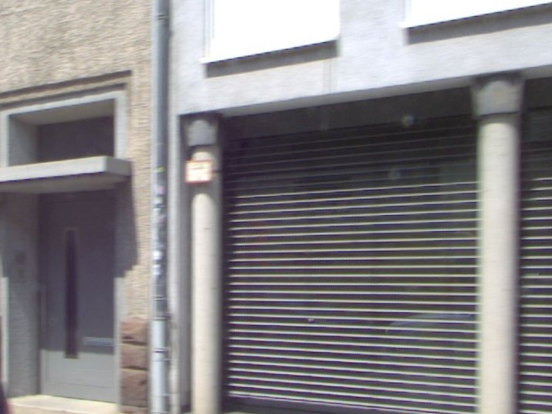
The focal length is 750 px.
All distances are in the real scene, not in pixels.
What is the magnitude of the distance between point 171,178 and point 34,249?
2.09 m

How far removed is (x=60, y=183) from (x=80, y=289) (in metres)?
1.28

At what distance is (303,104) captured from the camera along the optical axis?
6.88 meters

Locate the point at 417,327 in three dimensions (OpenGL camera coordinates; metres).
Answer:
(1.16, -0.99, -6.71)

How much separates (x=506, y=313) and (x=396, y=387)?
1.19m

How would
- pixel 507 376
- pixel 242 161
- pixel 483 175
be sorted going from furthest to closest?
pixel 242 161, pixel 483 175, pixel 507 376

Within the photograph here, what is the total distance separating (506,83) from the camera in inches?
241

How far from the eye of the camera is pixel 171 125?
23.3 feet

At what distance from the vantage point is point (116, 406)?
7355mm

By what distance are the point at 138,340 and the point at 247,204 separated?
1.75 m

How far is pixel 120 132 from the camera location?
7.41 metres

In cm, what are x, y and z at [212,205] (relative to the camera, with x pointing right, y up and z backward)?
(-59, 2, -703)

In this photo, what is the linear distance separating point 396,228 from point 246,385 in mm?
1914

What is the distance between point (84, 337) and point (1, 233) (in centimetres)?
145

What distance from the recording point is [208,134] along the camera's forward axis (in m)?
7.03

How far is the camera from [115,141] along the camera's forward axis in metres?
7.87

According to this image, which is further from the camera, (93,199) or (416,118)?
(93,199)

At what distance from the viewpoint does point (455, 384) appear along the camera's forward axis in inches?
256

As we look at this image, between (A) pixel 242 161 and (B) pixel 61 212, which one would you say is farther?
(B) pixel 61 212

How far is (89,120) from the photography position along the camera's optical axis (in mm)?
8067

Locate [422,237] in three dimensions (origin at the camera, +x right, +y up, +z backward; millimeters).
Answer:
(1192, -265, -6732)

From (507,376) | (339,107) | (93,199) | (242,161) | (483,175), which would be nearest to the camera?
(507,376)
